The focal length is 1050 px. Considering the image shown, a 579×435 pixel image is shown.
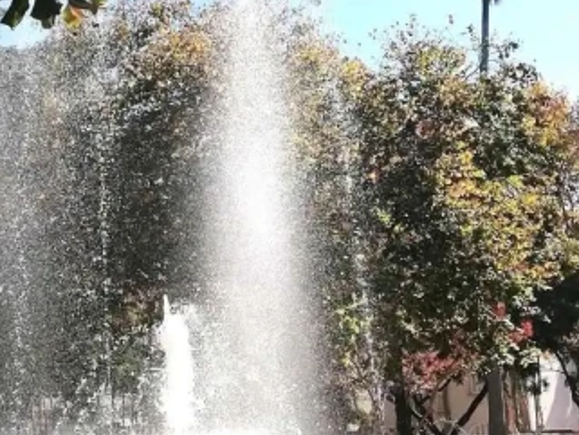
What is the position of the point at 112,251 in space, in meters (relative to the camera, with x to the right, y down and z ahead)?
(-3.41, 0.66, 20.21)

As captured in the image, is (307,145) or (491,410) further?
(491,410)

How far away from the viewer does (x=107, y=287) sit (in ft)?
67.5

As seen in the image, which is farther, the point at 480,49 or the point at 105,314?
the point at 480,49

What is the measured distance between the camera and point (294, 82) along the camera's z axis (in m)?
20.3

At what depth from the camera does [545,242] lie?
24.4 m

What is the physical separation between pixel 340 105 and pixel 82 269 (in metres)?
6.03

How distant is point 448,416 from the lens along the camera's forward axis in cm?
3610

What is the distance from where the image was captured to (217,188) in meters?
19.5

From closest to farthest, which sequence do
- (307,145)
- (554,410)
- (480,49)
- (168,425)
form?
(168,425)
(307,145)
(480,49)
(554,410)

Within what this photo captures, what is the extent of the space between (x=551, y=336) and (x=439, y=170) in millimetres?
11995

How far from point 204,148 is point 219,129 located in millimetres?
514

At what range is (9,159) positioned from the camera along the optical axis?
21214mm

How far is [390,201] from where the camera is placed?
20033 millimetres

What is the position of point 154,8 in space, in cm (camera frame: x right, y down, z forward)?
(-294, -454, 2262)

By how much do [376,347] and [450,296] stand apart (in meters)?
1.91

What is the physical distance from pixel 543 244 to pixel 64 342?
11233 millimetres

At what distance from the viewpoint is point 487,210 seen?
67.4ft

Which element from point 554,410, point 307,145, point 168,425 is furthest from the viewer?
point 554,410

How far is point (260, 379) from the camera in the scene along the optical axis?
20444 millimetres

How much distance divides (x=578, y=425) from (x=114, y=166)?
94.5ft

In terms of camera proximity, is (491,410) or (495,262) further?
(491,410)

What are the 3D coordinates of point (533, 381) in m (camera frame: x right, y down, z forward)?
(8.77, 5.91, 38.13)
